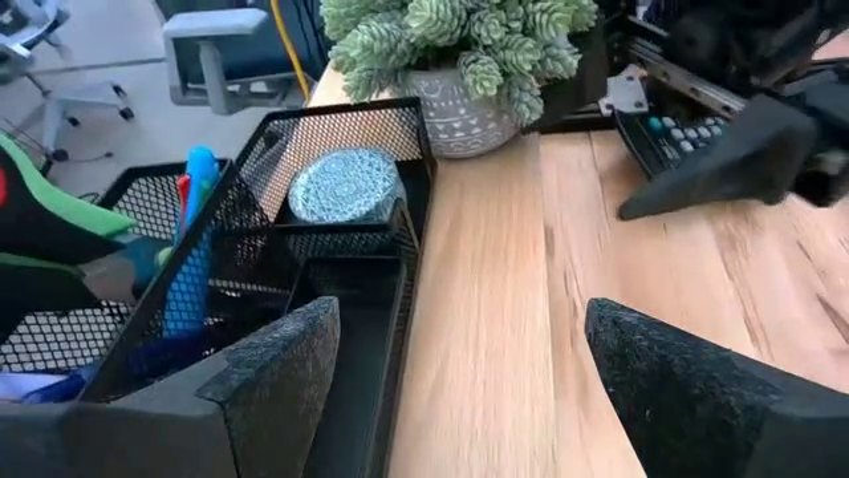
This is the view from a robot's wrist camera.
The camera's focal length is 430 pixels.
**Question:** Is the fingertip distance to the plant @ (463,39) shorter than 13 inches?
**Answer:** Yes.

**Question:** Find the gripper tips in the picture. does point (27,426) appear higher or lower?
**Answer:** Lower.

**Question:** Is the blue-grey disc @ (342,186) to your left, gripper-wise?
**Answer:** Yes.

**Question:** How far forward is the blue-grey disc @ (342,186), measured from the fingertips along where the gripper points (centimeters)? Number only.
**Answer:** 13.2

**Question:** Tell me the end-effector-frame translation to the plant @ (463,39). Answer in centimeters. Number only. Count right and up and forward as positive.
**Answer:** [0.9, 8.1, 17.2]

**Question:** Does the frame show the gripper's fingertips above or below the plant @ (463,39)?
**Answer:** Below.

